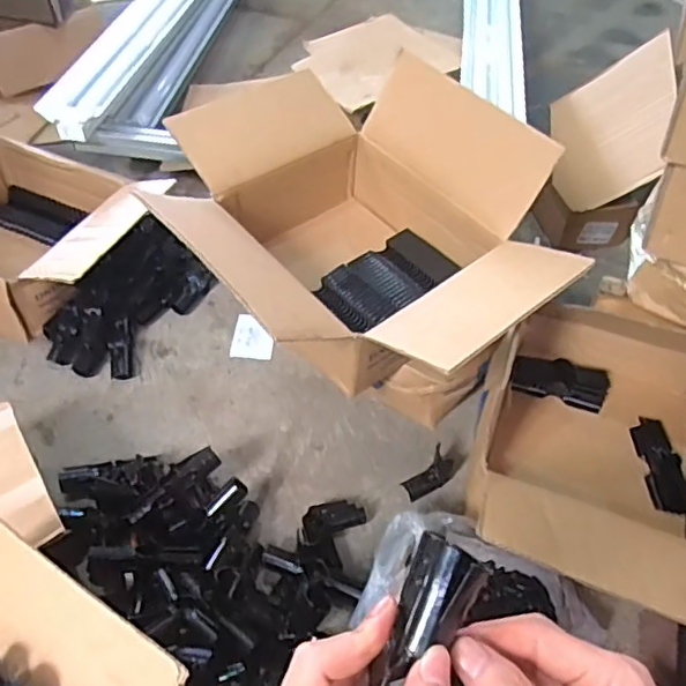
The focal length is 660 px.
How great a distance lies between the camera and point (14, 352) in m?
1.06

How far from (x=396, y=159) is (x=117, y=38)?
2.440ft

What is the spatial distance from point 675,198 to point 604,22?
138.1cm

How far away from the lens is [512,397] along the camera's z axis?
0.98m

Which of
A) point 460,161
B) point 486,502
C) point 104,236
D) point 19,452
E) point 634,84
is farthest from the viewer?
point 634,84

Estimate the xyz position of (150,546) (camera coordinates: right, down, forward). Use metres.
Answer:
(-0.235, 0.249, 0.808)

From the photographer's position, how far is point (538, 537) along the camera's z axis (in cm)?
68.8

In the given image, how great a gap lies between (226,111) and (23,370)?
51.1 centimetres

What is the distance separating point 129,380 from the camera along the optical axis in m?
1.03

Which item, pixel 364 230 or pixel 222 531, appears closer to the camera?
pixel 222 531

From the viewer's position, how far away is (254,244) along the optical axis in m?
0.83

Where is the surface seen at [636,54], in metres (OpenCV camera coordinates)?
(0.522, -0.512, 1.175)

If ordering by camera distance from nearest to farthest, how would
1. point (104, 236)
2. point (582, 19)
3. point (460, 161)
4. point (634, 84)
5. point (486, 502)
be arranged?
point (486, 502) < point (460, 161) < point (104, 236) < point (634, 84) < point (582, 19)

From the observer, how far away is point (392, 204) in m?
1.04

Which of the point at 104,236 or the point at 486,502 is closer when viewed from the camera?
the point at 486,502

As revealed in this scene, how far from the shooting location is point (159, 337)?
1.09 metres

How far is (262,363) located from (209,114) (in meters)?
0.38

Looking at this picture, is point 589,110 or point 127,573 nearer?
point 127,573

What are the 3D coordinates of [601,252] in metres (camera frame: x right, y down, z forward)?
(0.470, -0.165, 1.204)

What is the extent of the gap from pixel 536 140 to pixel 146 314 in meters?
0.66

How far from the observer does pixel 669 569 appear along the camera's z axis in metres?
0.68

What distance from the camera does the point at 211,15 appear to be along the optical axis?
165.1 centimetres

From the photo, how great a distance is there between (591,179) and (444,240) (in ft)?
1.43
